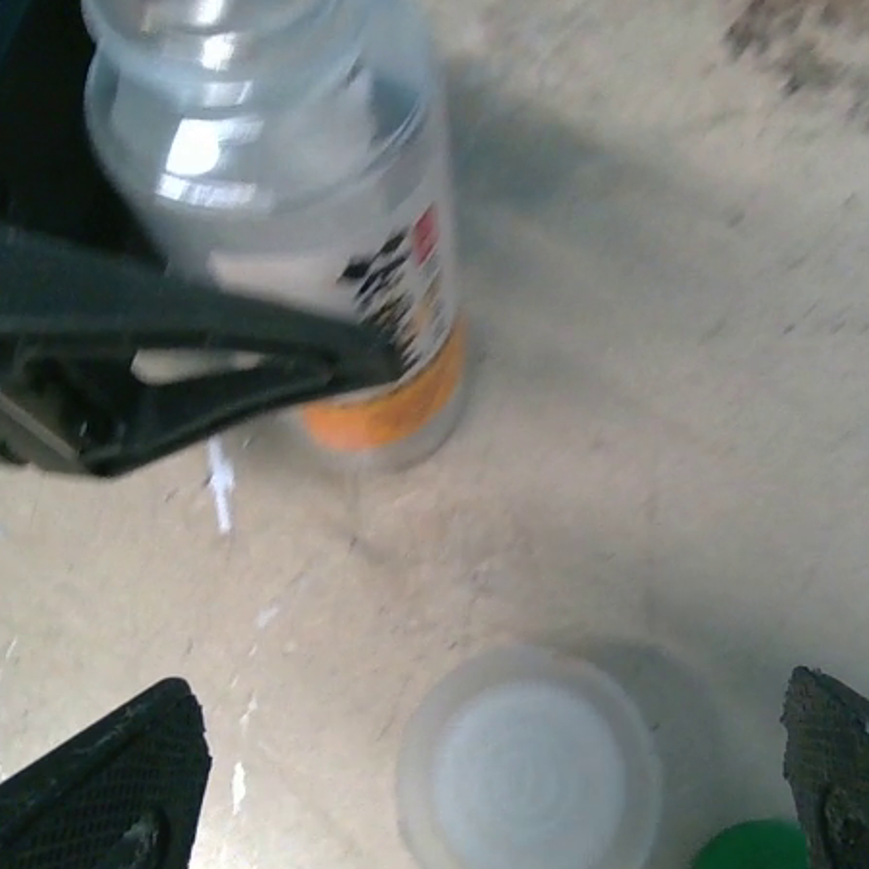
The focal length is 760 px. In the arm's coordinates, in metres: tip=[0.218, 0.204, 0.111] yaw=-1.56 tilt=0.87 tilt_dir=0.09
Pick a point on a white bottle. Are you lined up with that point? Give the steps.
White bottle: pixel (269, 134)
Where the gripper would land if lowered vertically: (530, 738)
Error right in the picture ≈ -0.030 m
Error up in the picture ≈ 0.079 m
Picture right, in the arm's axes = (cos(yaw), sin(yaw)) = (cos(-1.56), sin(-1.56)) = (0.011, -1.000)
Picture up, in the arm's axes = (-sin(yaw), cos(yaw)) = (1.000, 0.011)
Move = error right × picture right + error up × picture up = -0.030 × (0.011, -1.000) + 0.079 × (1.000, 0.011) = (0.079, 0.031) m
New position = tip + move = (0.218, 0.204) + (0.079, 0.031) = (0.297, 0.235) m
Length of the move = √(0.079² + 0.031²) = 0.085 m
Lined up (within 0.02 m)? 0.085 ≥ 0.02, so no
